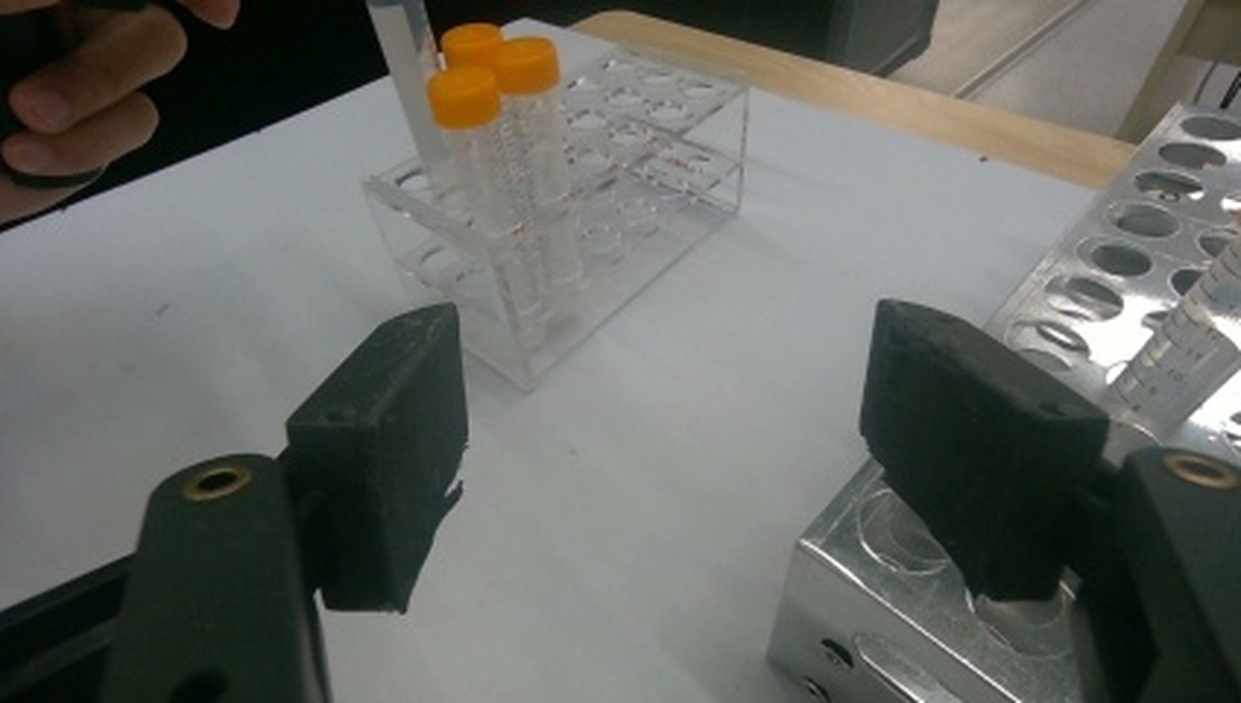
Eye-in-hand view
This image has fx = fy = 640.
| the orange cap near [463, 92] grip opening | 1.9 centimetres |
